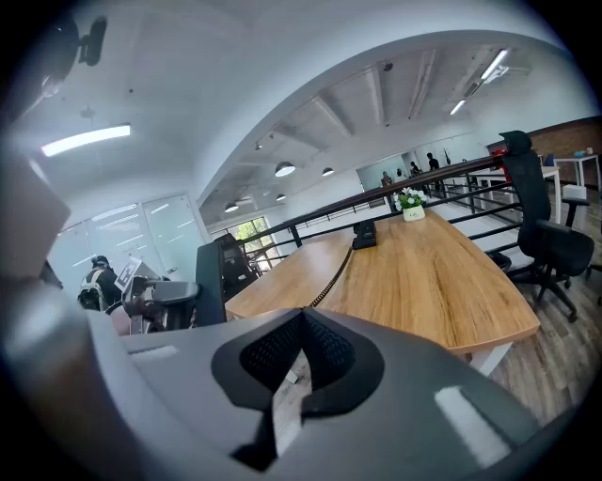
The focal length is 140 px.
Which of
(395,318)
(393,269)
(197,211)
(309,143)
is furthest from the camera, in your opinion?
(309,143)

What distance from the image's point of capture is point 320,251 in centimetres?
88.0

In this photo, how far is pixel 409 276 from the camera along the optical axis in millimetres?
343

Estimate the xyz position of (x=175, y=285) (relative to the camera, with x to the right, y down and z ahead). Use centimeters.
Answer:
(-20.0, 7.2, 17.4)

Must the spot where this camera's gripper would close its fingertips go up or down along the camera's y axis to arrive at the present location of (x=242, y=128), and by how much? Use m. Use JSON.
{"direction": "up", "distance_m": 1.446}

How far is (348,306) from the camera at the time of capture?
34.6 centimetres

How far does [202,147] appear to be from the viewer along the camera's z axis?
203.2 centimetres

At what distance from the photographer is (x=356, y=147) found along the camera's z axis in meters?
4.685

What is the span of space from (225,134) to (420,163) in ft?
19.568

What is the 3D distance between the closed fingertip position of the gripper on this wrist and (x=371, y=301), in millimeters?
309

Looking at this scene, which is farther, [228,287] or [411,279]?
[228,287]

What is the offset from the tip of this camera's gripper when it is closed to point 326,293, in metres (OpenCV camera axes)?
(0.084, 0.122, 0.334)

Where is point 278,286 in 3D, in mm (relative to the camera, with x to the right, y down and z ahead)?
(-110, 212, 626)

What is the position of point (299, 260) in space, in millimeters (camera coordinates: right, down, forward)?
(-21, 128, 853)

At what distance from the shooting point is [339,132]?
4156 mm

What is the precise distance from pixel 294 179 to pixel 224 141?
4.303 metres

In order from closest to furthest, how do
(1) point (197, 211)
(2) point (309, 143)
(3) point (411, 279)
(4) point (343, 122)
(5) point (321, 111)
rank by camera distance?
1. (3) point (411, 279)
2. (1) point (197, 211)
3. (5) point (321, 111)
4. (4) point (343, 122)
5. (2) point (309, 143)

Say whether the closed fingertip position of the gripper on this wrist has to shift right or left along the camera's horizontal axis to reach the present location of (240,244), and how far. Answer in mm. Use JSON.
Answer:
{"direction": "left", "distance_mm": 908}

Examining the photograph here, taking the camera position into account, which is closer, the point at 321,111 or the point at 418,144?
the point at 321,111

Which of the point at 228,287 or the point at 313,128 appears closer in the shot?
the point at 228,287

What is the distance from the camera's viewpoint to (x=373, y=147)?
14.486 ft

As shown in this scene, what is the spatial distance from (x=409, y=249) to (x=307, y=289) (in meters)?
0.425

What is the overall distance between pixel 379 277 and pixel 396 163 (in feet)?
19.986

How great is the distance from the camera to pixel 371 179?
5.222 meters

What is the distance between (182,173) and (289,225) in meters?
2.681

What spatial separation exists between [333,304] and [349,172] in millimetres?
6063

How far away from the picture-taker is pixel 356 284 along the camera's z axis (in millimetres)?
428
